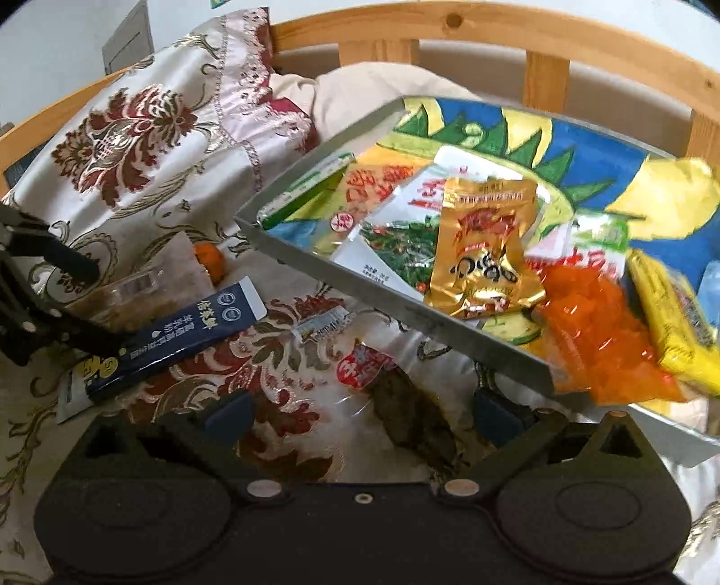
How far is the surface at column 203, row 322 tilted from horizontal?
8°

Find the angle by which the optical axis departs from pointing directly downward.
49°

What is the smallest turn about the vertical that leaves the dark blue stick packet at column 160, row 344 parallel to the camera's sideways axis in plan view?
33°

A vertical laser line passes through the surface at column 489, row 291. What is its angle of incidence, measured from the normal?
27°

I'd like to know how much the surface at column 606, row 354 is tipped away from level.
16°

